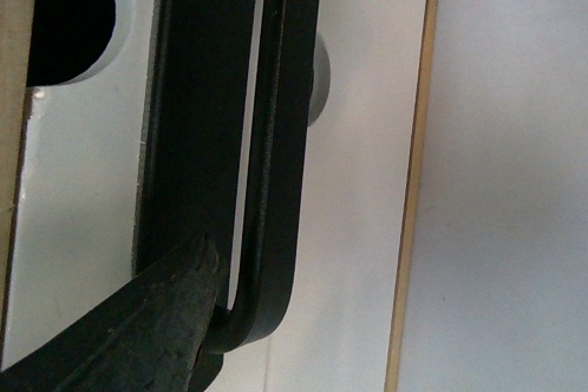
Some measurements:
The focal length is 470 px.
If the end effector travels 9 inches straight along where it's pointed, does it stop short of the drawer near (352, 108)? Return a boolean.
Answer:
False
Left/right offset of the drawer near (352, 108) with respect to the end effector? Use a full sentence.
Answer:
Laterally, the drawer near (352, 108) lies away from the gripper tips by 1.3 centimeters to the left.
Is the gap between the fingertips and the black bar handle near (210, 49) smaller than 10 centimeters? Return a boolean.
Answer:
True
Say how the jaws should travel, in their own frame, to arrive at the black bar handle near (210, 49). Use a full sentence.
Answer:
Measured from the fingertips in the gripper frame, the black bar handle near (210, 49) lies 4.5 centimeters to the left, 3.6 centimeters up and 3.5 centimeters forward.
